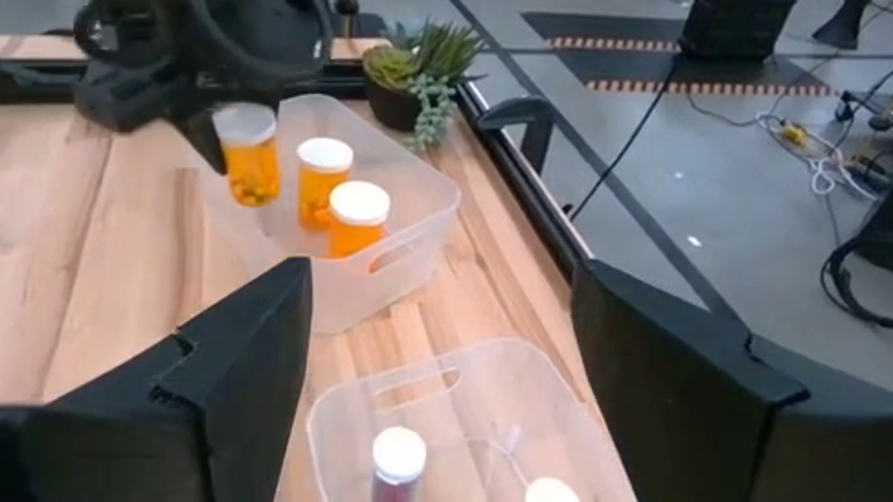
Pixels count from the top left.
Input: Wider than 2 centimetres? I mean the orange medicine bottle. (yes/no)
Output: yes
